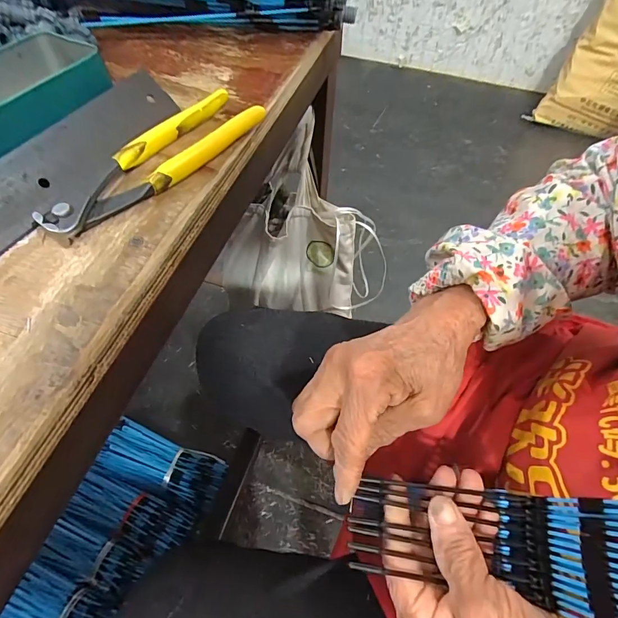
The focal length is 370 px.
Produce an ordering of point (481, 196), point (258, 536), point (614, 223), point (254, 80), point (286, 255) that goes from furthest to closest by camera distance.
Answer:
1. point (481, 196)
2. point (258, 536)
3. point (286, 255)
4. point (254, 80)
5. point (614, 223)

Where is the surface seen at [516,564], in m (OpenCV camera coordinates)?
(0.124, 0.152, 0.222)

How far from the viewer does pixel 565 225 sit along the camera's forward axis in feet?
0.870

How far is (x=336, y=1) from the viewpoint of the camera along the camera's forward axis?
32.9cm

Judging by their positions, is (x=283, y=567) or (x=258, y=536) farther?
(x=258, y=536)

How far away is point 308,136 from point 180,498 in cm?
73.4

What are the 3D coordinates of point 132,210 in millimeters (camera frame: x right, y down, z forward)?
(-109, -61, 232)

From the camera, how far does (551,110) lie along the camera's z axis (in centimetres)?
164.0

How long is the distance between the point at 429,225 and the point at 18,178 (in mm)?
1307

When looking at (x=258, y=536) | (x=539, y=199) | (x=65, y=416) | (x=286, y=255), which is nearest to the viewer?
(x=65, y=416)

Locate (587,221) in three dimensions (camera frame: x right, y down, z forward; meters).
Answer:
(0.201, -0.063, 0.269)

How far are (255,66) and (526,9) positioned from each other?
2083mm

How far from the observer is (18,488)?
6.19 inches

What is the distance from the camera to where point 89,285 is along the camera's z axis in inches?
7.94

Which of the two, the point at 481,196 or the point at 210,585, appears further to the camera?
the point at 481,196

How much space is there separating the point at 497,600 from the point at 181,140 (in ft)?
1.094

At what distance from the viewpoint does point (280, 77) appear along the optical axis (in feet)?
1.042

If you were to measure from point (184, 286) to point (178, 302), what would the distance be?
1.1 centimetres

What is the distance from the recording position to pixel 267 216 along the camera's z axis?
2.000 feet

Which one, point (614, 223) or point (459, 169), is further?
point (459, 169)

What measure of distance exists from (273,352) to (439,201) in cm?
134.8

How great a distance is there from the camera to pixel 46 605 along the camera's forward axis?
658 mm

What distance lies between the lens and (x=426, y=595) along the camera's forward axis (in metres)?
0.200
